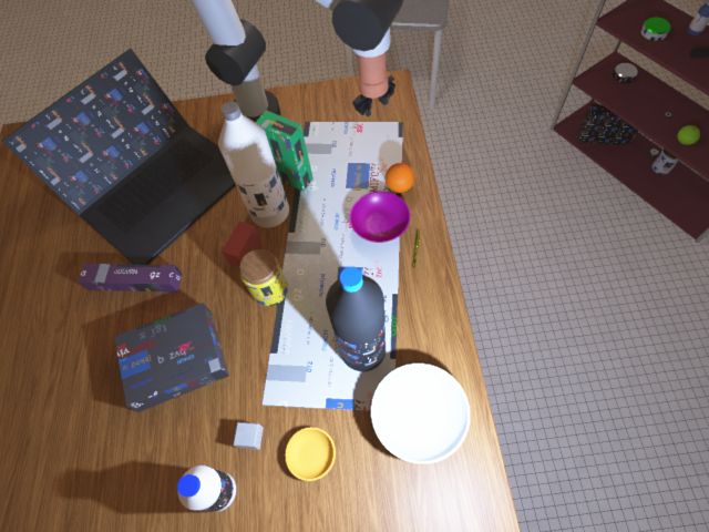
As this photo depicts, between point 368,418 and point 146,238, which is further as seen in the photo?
point 146,238

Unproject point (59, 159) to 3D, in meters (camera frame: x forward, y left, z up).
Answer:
(1.082, 0.640, 0.232)

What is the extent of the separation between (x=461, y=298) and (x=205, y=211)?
593mm

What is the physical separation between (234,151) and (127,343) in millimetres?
411

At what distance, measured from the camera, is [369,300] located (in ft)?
2.34

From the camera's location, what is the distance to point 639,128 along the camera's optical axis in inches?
74.82

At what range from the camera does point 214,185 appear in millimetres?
1147

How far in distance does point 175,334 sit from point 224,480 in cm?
28.6

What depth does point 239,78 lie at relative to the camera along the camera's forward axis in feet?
3.52

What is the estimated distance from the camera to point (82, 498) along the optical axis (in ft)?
2.84

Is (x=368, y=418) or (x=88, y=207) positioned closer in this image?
(x=368, y=418)

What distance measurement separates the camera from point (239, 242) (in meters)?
1.02

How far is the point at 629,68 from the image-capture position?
2.00 metres

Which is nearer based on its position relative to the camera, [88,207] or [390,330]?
[390,330]

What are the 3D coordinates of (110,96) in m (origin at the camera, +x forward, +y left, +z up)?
(1.114, 0.545, 0.377)

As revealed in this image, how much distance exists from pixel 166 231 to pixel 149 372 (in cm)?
33.3

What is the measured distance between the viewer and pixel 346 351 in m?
0.85

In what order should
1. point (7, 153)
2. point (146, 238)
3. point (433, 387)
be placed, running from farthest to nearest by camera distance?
point (7, 153)
point (146, 238)
point (433, 387)

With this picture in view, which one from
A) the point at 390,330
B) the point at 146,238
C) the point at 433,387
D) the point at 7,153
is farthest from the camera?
the point at 7,153

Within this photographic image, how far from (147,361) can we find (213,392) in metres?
0.13

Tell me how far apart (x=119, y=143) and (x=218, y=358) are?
1.930ft

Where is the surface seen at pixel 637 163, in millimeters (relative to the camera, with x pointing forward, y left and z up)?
(2151, -1219, 441)

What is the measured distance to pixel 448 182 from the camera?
7.187ft
